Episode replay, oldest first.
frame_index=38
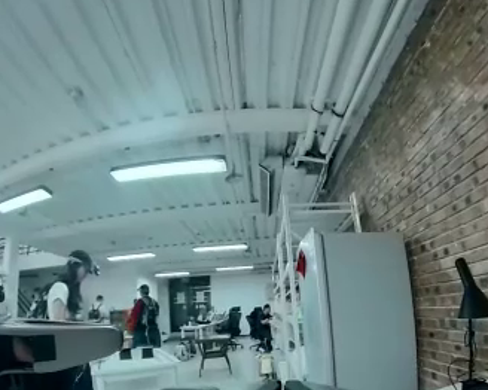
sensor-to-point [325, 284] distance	37.5 inches
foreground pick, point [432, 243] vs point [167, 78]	Point [432, 243]
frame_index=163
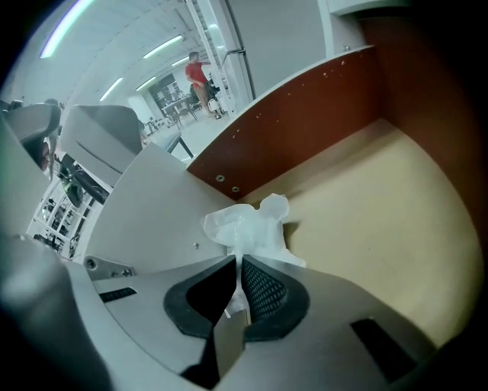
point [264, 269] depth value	3.0 inches
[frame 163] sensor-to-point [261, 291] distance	2.9 inches
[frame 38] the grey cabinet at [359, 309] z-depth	34.8 inches
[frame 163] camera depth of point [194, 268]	3.0 inches
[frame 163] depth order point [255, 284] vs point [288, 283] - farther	Point [255, 284]
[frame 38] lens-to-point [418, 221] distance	39.4 inches
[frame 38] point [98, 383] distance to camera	37.9 inches
